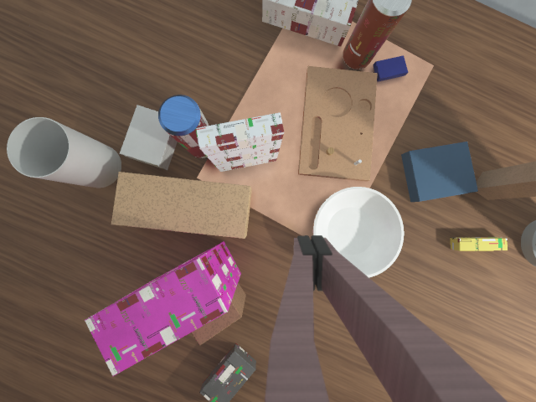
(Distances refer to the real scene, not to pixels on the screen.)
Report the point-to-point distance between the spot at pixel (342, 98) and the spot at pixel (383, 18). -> 13 cm.
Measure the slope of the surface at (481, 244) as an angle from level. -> 0°.
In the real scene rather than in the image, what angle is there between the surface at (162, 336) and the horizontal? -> 0°.
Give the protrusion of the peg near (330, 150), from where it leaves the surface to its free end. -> 1 cm.
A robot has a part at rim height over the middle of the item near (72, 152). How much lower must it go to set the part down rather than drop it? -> 12 cm.
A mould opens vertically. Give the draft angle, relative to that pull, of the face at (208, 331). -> 90°.
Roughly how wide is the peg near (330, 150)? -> 1 cm.
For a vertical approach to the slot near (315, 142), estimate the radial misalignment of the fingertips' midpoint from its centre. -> 16 cm.
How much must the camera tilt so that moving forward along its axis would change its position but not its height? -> 86°.
